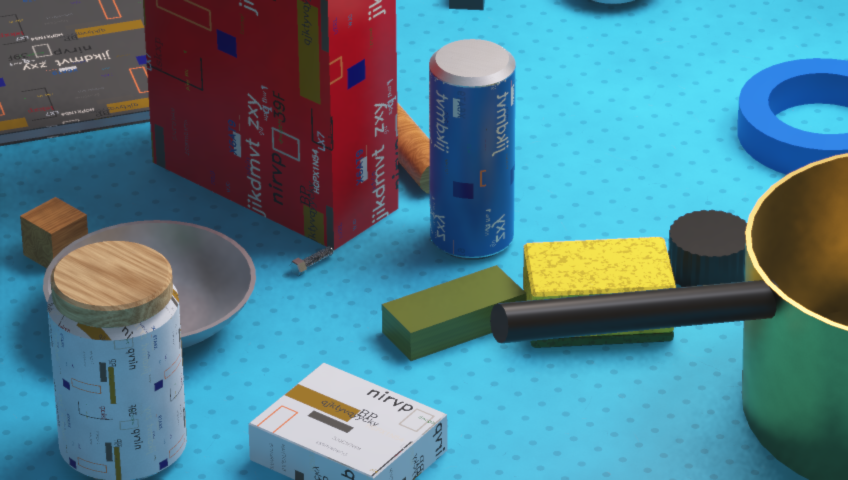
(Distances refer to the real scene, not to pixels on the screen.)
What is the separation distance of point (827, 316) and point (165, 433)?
421 millimetres

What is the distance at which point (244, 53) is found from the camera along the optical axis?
7.020 ft

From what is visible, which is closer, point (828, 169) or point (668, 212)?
point (828, 169)

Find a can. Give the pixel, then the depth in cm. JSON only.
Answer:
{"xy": [472, 148], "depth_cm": 210.8}

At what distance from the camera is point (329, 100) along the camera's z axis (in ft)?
6.907

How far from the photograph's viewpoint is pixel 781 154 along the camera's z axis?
7.321 ft

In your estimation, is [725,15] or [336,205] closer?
[336,205]

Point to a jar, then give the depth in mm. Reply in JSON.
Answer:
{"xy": [117, 361], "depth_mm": 1920}

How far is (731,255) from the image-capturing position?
6.934 feet

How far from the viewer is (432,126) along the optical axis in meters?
2.118

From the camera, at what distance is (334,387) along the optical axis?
2003 mm

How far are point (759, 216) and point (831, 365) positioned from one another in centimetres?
12.4

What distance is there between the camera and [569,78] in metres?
2.338

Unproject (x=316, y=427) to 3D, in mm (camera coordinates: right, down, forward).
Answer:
(-62, 107, 1971)

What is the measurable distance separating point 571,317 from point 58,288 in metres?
0.288

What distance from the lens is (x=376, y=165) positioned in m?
2.169

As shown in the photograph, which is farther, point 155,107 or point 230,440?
point 155,107

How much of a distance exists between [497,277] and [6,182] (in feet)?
1.139

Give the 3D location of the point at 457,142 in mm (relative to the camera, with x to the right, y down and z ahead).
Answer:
(21, -60, 2107)
